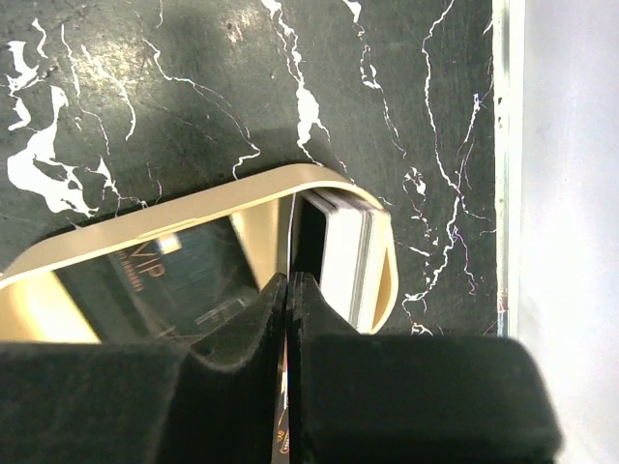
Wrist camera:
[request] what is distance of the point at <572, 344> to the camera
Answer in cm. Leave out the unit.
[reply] 30.7
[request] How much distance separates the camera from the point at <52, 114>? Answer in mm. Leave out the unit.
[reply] 163
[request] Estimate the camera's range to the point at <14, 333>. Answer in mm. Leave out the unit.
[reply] 174
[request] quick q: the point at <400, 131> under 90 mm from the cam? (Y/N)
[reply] N
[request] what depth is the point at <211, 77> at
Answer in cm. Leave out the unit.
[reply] 17.4
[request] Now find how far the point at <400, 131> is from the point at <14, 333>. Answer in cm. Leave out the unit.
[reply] 21.7
